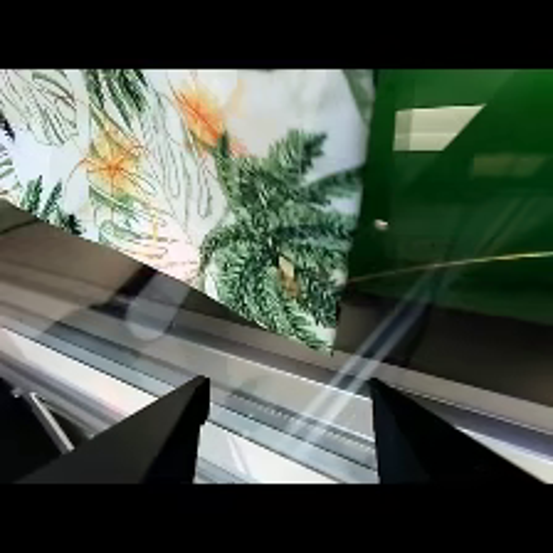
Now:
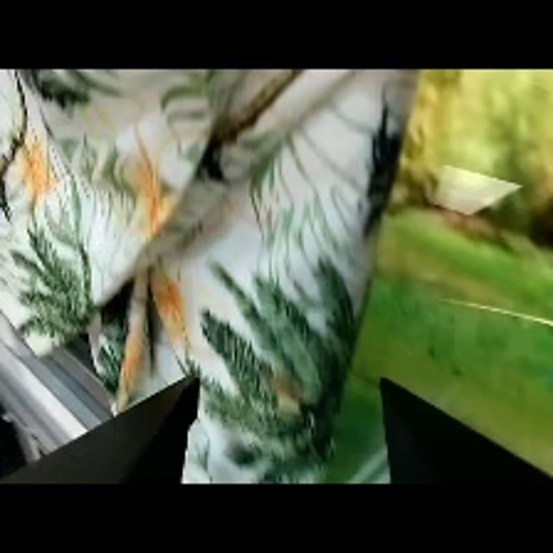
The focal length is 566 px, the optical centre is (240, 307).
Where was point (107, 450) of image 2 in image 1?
on the gripper
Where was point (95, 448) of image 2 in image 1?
on the gripper
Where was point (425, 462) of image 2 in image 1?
on the gripper
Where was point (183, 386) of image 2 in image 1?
on the gripper
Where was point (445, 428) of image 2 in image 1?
on the gripper
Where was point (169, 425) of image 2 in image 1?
on the gripper
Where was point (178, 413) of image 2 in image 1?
on the gripper
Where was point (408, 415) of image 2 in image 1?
on the gripper
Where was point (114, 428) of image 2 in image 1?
on the gripper
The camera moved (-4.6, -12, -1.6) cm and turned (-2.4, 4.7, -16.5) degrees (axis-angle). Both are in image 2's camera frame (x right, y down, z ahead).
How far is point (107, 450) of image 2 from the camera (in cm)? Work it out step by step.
Match in image 1: it moves with the camera, so can't triangulate
Estimated depth ≈ 11.5 cm
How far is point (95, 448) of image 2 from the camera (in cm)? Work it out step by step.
Match in image 1: it moves with the camera, so can't triangulate
Estimated depth ≈ 11.6 cm
